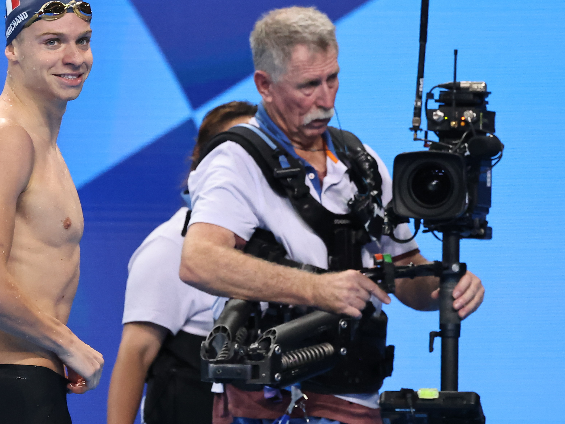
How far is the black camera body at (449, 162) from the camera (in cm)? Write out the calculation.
Edges: (462, 81), (462, 237)
Actual size ≈ 27.5 cm
Apparent size = 237 − 81 = 156 px
Focal length ≈ 8250 px
Depth = focal length × actual size ÷ apparent size = 8250 × 27.5 ÷ 156 = 1454.3 cm
